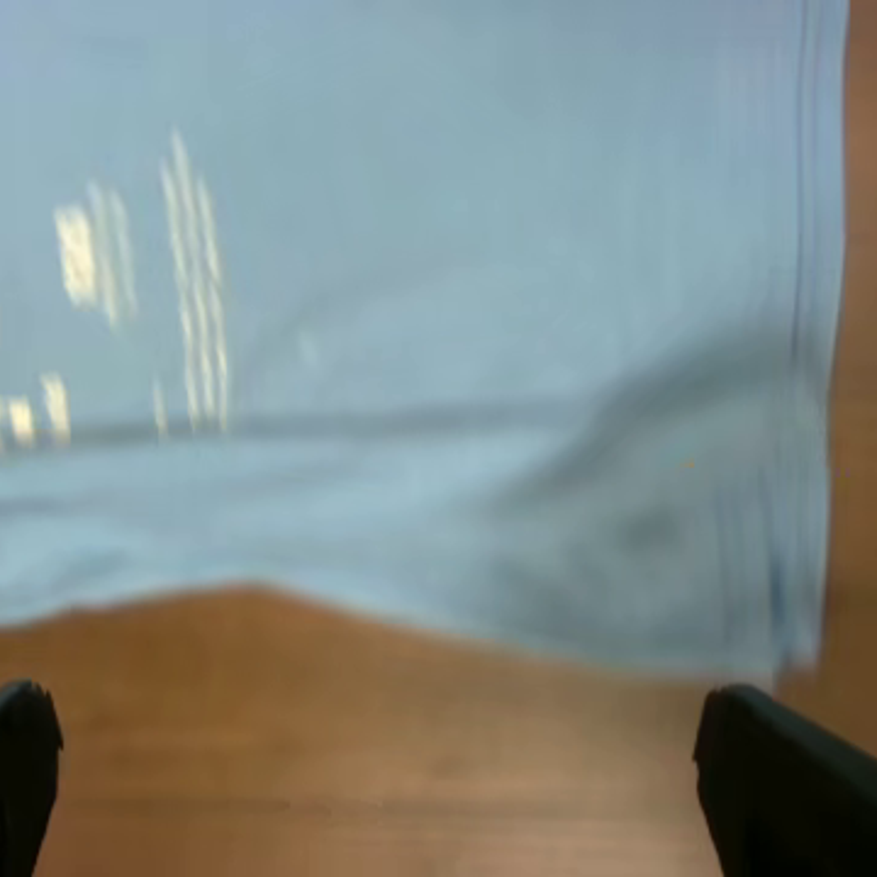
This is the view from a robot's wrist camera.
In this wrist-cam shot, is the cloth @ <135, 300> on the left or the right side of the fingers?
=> Left
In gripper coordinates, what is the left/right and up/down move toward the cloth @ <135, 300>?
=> Left by 11.5 cm, down by 2.6 cm
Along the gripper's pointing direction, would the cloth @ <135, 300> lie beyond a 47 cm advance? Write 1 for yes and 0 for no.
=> 0
